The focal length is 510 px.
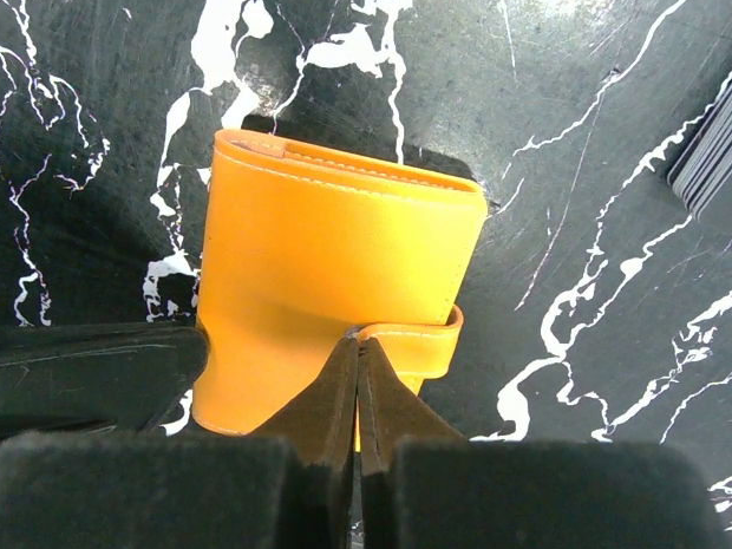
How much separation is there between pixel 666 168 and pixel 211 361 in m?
0.15

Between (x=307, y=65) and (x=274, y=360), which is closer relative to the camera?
(x=307, y=65)

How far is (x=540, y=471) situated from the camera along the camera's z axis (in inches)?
1.26

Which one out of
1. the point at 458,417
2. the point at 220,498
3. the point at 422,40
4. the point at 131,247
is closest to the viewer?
the point at 220,498

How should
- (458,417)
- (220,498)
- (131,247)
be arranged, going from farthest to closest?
1. (458,417)
2. (131,247)
3. (220,498)

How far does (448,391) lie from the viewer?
19.6 cm

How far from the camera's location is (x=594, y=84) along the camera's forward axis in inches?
5.37

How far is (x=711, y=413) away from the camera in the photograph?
0.682 feet

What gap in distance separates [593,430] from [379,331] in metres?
0.12

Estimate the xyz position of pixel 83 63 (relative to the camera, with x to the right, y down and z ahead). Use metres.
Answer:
(-0.072, -0.054, 0.129)

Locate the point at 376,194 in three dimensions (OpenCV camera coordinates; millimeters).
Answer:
(3, -20, 132)

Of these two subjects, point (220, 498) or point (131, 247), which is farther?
point (131, 247)

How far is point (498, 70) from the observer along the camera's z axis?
0.13 meters

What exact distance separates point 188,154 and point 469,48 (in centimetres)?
8.0

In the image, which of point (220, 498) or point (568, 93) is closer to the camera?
point (220, 498)

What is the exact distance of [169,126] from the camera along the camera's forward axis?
0.14 m

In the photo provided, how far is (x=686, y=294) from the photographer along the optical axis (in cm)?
17.5

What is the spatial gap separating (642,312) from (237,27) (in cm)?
15.7

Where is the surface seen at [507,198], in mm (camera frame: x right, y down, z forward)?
(42, -23, 153)

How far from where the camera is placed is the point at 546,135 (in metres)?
0.14

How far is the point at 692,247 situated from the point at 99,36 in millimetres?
183

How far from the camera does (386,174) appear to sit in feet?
0.46

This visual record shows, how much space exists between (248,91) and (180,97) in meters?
0.02
